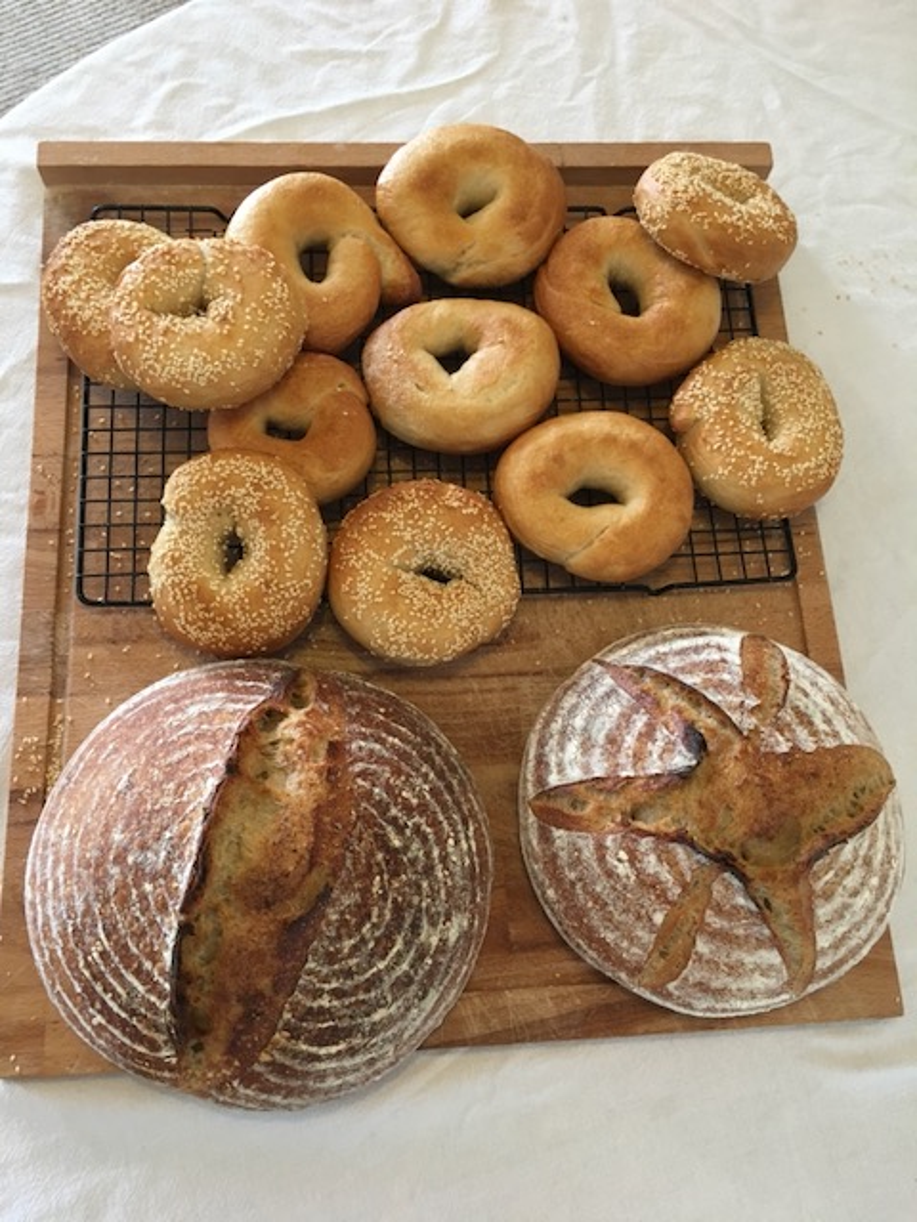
| the crusty bread crust seen at (258, 883) width (real) | 0.22 meters |
| the metal rack wire seen at (180, 434) end-to-end length | 0.41 meters |
| the plain bagel seen at (472, 203) breadth | 0.11 meters |
